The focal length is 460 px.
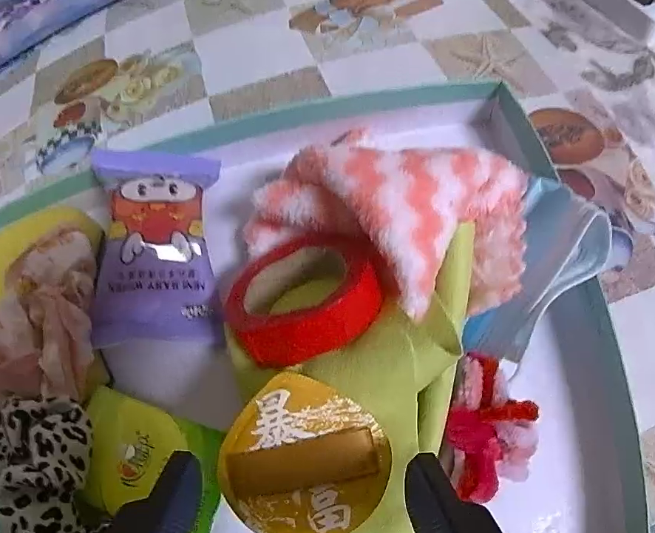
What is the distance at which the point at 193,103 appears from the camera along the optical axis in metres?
0.252

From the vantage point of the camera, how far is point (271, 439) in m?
0.124

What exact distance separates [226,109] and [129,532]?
22.7 centimetres

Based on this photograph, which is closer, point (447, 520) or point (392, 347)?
point (447, 520)

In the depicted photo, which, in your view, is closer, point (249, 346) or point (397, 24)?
point (249, 346)

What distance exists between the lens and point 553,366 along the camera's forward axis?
17.4cm

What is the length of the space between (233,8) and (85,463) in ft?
0.976

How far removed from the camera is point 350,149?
156 millimetres

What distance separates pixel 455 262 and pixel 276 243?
0.251 feet

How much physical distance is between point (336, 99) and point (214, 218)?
0.081 metres

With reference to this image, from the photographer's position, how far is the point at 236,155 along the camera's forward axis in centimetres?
22.1

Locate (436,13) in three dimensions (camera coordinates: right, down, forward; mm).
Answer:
(74, -172, 266)

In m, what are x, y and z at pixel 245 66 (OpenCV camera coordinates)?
(-0.048, -0.125, 0.259)

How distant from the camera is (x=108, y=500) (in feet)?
0.435

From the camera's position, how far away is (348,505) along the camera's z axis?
115 millimetres

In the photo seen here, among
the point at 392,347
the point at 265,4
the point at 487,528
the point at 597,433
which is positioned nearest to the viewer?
the point at 487,528

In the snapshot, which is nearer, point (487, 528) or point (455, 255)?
point (487, 528)

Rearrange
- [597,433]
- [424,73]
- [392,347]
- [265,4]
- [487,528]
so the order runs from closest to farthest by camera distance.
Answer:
[487,528]
[392,347]
[597,433]
[424,73]
[265,4]

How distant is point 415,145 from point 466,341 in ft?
0.361

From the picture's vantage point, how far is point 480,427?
0.143 metres

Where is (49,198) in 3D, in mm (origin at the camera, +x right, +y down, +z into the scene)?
(-147, -42, 209)

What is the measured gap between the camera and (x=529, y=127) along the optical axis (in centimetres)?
18.9

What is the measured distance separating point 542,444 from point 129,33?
369mm
